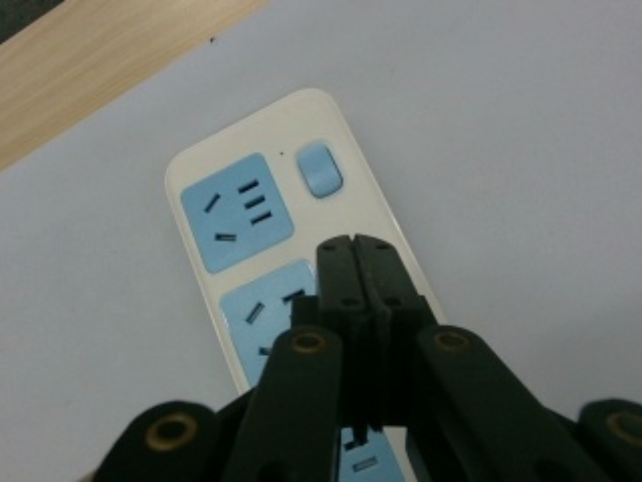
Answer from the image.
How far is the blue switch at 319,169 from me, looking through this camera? about 5.9 inches
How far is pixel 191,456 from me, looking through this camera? about 2.0 inches
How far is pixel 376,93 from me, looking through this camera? about 7.3 inches
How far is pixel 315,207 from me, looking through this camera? about 5.9 inches
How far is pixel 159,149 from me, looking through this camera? about 7.9 inches
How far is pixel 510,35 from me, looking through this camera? about 7.0 inches
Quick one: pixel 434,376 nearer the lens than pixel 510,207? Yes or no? yes
